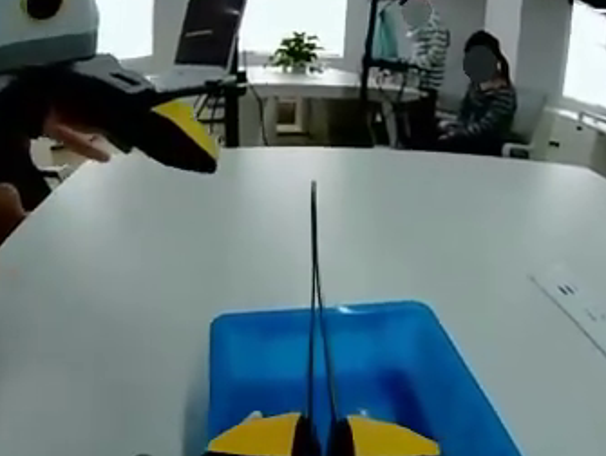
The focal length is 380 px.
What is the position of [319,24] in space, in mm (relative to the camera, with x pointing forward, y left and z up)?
(3793, -151, 2250)

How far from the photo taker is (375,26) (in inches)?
65.48

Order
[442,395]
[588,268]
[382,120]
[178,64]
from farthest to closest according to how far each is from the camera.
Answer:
[382,120], [178,64], [588,268], [442,395]

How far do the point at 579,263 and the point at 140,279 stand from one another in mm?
463

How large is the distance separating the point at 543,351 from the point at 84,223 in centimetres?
47.6

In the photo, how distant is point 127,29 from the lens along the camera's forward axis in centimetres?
364.1

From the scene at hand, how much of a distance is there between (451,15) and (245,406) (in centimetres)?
464.8

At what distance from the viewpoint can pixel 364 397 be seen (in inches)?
8.10

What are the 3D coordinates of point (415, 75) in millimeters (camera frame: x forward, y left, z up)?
(2016, -635, 890)

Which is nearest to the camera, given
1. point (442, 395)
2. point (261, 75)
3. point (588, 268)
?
point (442, 395)

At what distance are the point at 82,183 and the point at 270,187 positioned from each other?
0.972 ft

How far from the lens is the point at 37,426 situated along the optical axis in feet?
0.533

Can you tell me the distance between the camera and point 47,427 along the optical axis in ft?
0.537

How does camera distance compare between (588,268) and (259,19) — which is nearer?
(588,268)

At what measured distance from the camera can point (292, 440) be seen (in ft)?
0.291

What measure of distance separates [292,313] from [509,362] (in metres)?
0.161

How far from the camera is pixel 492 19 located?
337.4 cm

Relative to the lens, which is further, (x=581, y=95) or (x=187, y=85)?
(x=581, y=95)

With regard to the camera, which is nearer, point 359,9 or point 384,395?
point 384,395

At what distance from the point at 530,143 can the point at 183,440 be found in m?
2.306

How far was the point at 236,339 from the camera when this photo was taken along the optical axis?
19.2 cm

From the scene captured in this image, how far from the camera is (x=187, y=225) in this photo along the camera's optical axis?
1.318 feet

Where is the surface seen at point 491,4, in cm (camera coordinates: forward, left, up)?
(335.0, -204.0, 253.0)
